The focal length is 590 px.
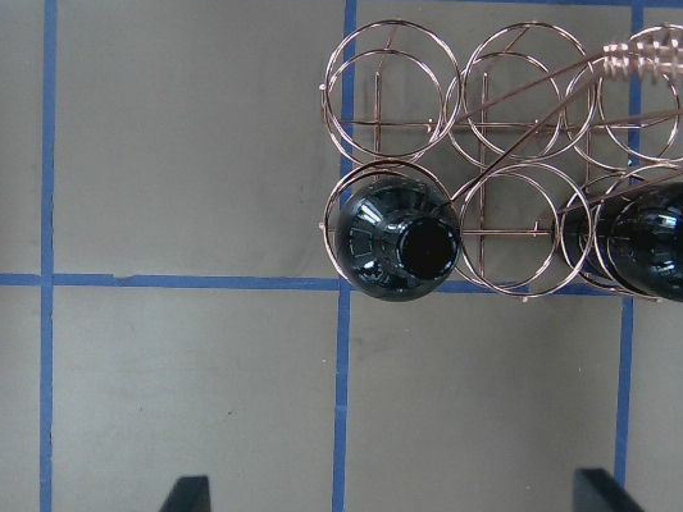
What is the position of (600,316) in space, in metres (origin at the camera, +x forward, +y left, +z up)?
(0.492, -0.216, -0.051)

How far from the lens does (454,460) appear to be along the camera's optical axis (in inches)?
19.45

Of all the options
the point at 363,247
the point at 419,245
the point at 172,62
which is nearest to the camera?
the point at 419,245

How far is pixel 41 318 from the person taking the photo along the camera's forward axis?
48.8 centimetres

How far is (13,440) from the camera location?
49.1 centimetres

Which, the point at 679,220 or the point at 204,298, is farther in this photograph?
the point at 204,298

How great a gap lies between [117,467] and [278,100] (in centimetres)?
33.2

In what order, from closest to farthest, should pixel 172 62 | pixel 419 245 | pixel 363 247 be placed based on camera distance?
pixel 419 245
pixel 363 247
pixel 172 62

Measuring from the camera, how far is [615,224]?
364 mm

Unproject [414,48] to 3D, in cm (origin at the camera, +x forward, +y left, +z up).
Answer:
(48.3, -5.9, 17.0)

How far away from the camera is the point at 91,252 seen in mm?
487

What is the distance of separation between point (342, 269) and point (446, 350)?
184 millimetres

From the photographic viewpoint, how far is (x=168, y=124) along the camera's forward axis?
0.48 metres

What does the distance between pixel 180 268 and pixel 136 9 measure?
0.21 m

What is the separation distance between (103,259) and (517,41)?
1.254 feet

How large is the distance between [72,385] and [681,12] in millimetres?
590

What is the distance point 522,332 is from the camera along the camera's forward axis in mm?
491

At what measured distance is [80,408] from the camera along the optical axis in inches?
19.31

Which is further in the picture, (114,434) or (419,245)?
(114,434)

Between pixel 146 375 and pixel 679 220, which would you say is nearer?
pixel 679 220

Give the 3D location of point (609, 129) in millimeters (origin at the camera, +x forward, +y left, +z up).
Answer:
(486, -221, 104)

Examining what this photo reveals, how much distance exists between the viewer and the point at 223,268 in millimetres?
488

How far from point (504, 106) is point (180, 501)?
1.421ft
